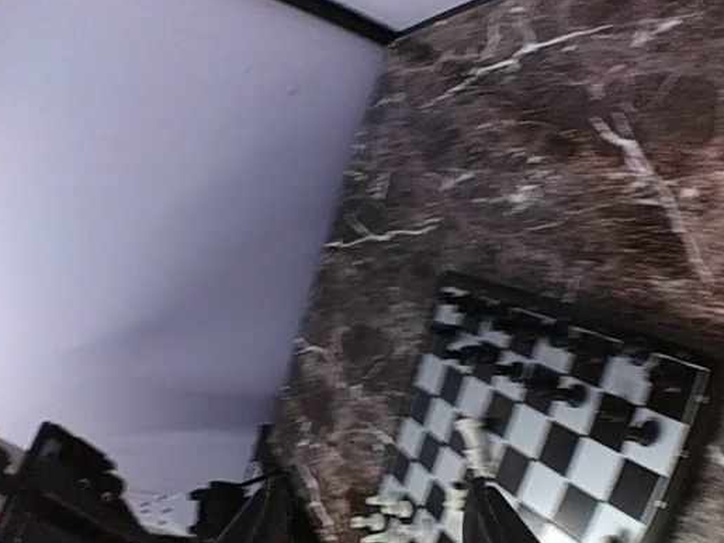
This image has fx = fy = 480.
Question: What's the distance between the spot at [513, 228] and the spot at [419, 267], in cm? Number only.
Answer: 13.6

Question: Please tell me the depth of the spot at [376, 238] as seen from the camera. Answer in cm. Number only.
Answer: 61.0

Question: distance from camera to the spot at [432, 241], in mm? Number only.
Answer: 498

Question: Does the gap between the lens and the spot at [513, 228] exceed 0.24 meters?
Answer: Yes.

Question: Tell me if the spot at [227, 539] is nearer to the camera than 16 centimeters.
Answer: Yes.

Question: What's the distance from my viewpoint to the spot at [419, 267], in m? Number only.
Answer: 0.509

